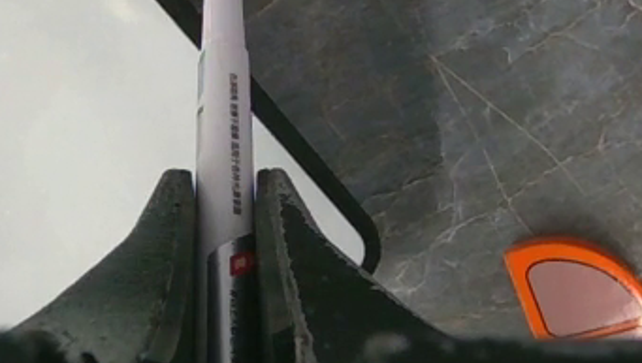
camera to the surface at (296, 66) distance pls 33.3 centimeters
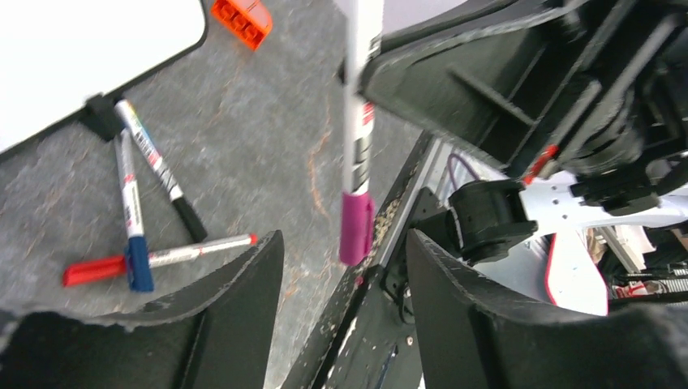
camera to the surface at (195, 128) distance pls 33.6 centimeters
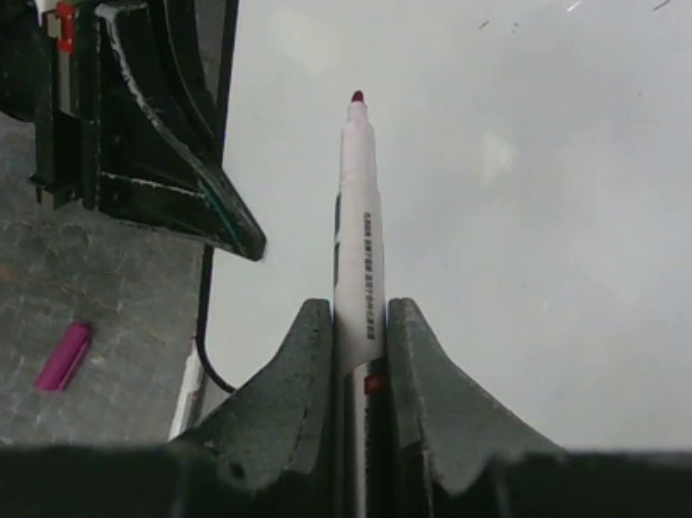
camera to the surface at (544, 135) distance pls 25.2 centimeters
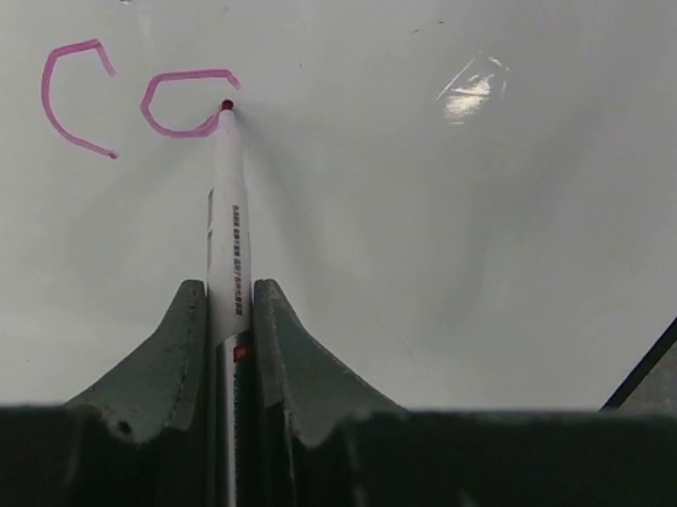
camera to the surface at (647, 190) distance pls 20.4 centimeters
